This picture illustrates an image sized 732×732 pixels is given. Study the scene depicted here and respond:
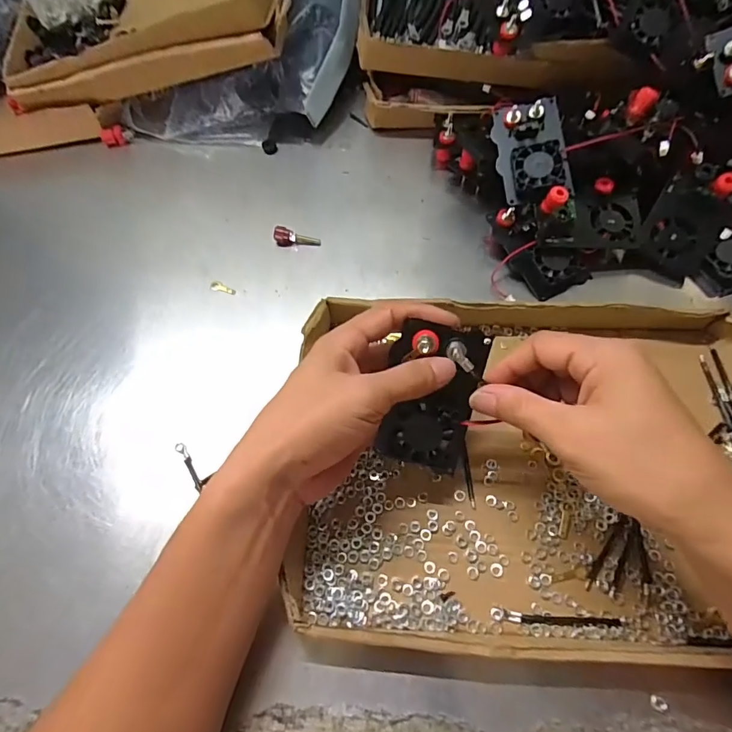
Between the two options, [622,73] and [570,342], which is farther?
[622,73]

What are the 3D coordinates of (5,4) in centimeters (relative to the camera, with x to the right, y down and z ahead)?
(-42.4, -42.5, 53.5)

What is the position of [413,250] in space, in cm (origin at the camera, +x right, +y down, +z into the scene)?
(4.4, -10.8, 42.4)

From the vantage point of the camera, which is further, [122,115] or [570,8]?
[122,115]

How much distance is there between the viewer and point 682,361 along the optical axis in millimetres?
352

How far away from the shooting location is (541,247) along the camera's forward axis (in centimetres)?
38.3

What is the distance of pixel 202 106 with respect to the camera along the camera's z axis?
1.590 ft

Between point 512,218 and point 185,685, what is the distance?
39.7cm

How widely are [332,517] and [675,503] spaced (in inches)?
7.62

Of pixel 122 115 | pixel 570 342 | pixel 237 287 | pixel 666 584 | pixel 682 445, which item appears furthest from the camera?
pixel 122 115

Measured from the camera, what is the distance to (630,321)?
34.6 centimetres

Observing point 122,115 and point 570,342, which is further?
point 122,115

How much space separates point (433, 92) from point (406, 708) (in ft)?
1.779

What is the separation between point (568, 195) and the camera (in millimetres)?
378

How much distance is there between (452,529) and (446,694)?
0.090m

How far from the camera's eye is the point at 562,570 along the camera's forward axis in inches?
11.11

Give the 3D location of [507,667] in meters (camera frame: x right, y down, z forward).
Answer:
(0.082, 0.174, 0.262)

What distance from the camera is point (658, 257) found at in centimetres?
38.7

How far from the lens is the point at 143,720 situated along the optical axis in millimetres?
202

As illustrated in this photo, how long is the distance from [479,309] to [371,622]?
0.229 m

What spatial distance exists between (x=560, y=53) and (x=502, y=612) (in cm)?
48.4

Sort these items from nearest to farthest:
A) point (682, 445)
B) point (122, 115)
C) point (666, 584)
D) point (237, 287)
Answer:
point (682, 445), point (666, 584), point (237, 287), point (122, 115)

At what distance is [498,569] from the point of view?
284 mm
